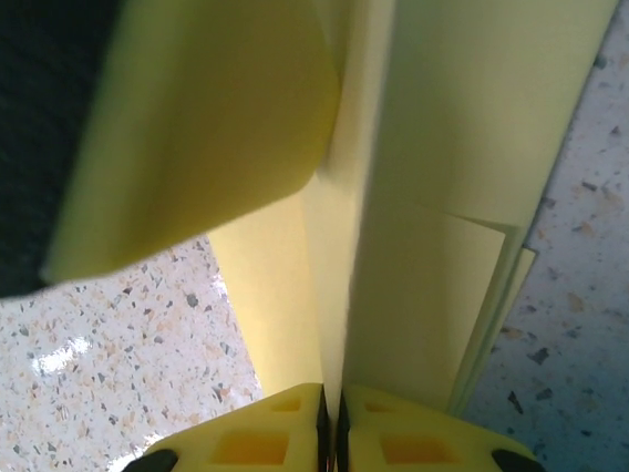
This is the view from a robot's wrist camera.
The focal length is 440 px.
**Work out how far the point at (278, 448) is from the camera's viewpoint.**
Maybe 6.7 cm.

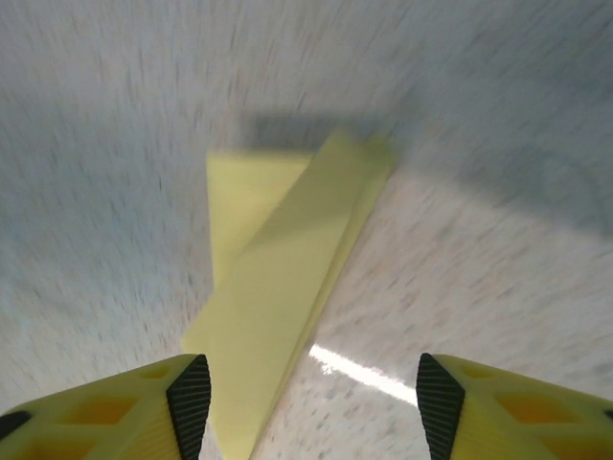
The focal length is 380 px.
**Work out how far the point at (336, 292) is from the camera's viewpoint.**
Maybe 17.4 cm.

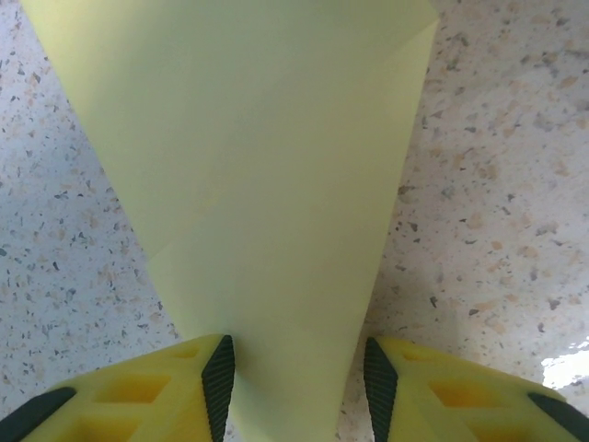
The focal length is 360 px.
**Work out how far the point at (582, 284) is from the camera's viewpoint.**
Maybe 7.7 cm.

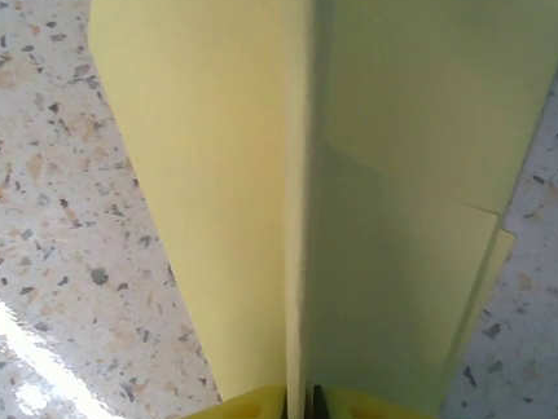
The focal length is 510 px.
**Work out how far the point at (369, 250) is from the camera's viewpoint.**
Maybe 10.1 cm.

